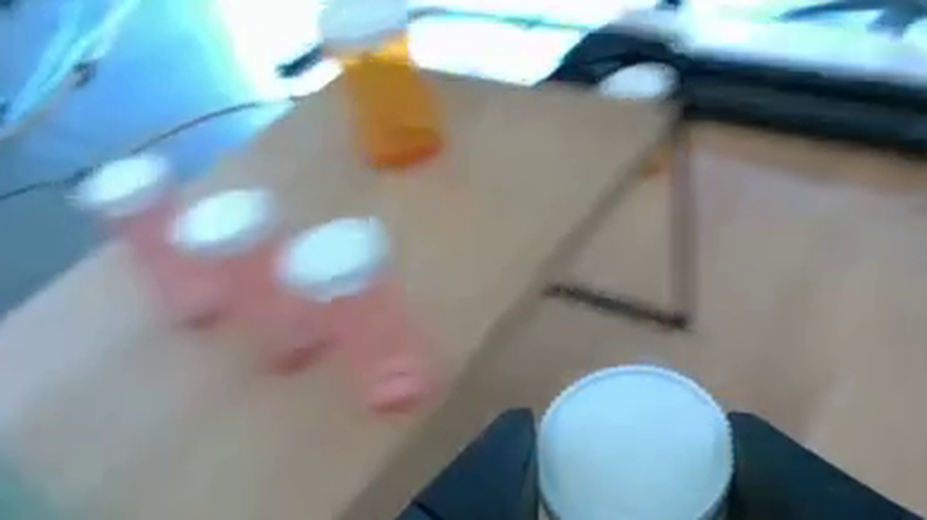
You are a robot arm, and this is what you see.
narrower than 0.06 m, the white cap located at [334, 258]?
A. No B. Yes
B

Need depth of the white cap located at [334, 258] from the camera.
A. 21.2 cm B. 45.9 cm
A

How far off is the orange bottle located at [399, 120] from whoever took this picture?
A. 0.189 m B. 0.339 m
B

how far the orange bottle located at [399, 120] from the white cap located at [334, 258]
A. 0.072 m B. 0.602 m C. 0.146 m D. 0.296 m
C

